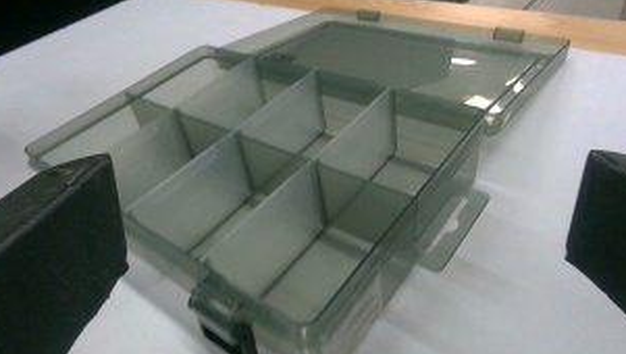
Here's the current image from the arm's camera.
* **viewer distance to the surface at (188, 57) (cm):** 30
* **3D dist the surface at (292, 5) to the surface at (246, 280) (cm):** 41
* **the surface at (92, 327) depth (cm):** 19
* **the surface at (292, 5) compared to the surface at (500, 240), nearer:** surface at (500, 240)
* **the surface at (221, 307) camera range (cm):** 15
